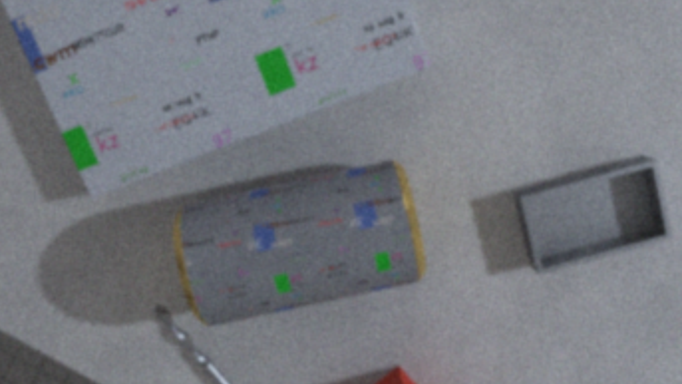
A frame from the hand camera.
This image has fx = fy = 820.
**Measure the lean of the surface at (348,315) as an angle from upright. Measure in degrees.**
90°

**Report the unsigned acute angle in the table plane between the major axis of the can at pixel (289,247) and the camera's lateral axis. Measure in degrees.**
12°

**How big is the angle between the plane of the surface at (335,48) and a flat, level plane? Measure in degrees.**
0°

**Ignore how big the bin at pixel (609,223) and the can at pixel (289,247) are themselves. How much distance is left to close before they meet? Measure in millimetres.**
60 mm

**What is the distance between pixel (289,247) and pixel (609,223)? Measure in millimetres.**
190 mm

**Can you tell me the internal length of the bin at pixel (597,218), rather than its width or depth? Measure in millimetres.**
70 mm

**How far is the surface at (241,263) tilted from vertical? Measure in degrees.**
83°

